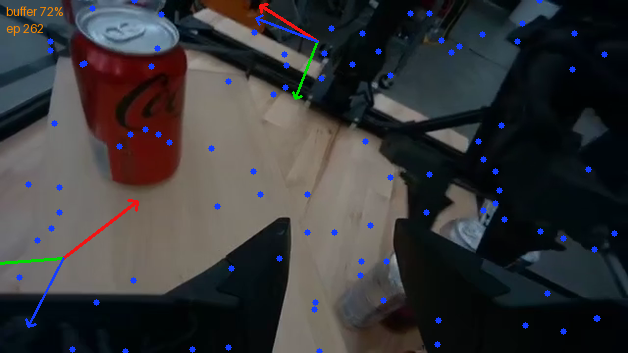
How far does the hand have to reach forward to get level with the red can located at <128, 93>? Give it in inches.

3.9 in.

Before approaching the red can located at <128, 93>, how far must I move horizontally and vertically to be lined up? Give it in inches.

Left by 4.9 in and up by 1.5 in.

